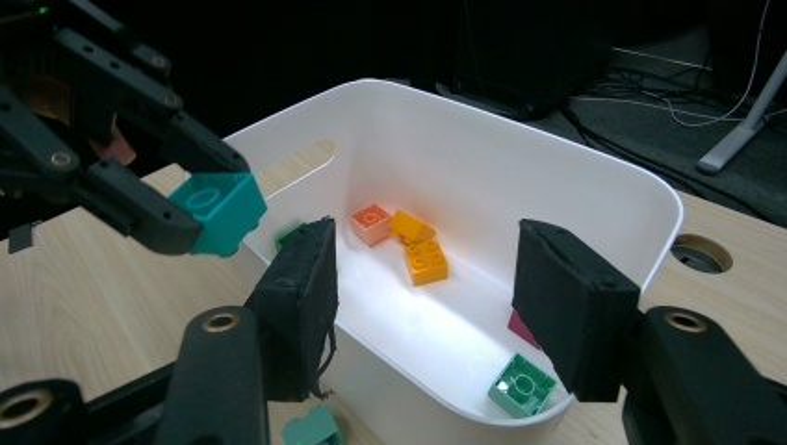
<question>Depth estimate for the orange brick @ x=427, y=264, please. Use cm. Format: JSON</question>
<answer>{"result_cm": 34.9}</answer>
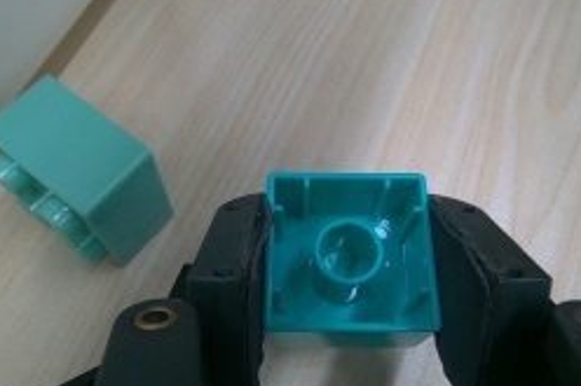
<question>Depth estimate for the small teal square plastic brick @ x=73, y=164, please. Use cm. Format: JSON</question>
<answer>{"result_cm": 10.2}</answer>
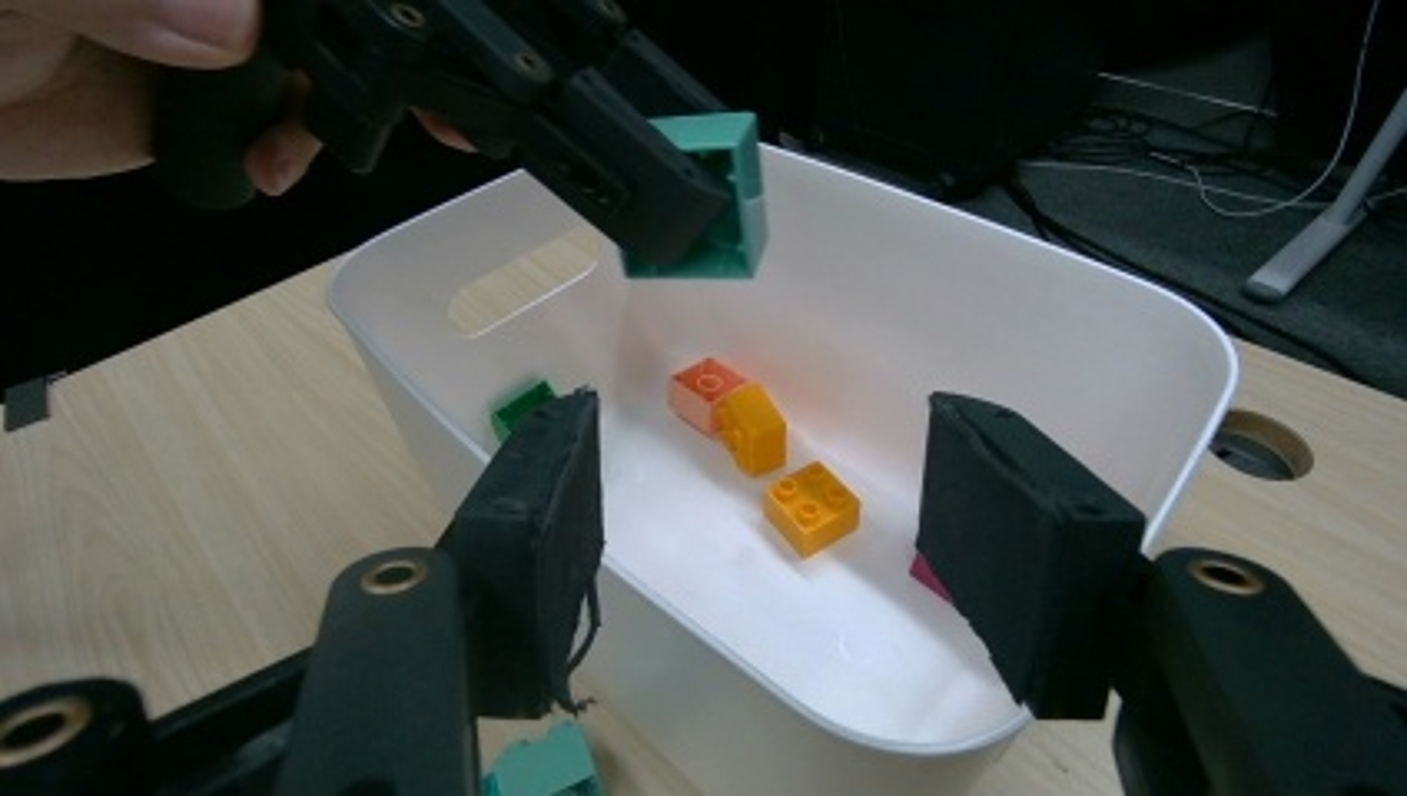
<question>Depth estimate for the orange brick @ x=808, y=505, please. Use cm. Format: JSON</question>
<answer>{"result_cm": 32.0}</answer>
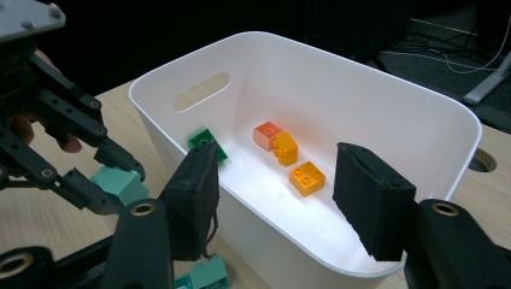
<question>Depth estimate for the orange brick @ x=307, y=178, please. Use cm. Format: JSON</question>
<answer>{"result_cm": 31.1}</answer>
